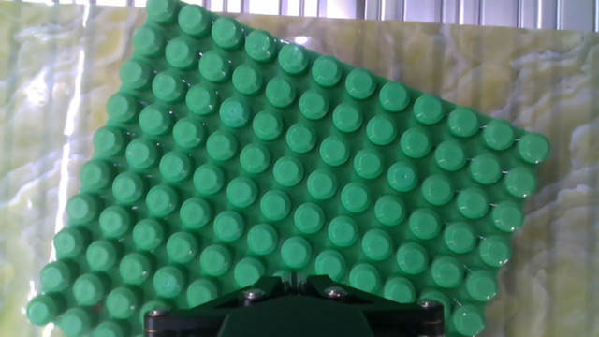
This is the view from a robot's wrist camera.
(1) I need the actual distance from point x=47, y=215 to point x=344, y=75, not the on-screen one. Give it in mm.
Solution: 333
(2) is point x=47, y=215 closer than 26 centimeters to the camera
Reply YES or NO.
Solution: NO.
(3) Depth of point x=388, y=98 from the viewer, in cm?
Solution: 36.9
